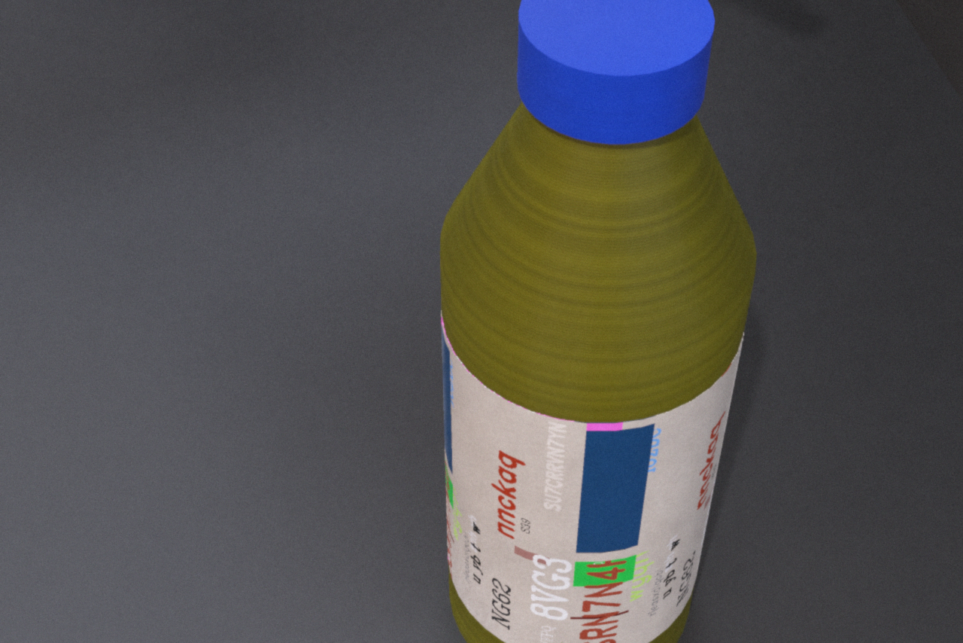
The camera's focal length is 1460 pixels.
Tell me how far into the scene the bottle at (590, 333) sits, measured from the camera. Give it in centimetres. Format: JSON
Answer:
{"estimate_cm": 23.8}
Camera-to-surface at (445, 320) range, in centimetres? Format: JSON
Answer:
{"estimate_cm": 26.4}
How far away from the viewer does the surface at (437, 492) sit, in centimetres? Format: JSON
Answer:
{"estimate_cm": 35.9}
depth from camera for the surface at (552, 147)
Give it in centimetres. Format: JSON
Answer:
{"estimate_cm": 23.0}
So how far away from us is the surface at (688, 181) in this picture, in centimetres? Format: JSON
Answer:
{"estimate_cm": 23.4}
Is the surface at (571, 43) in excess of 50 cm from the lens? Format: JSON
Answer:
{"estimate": false}
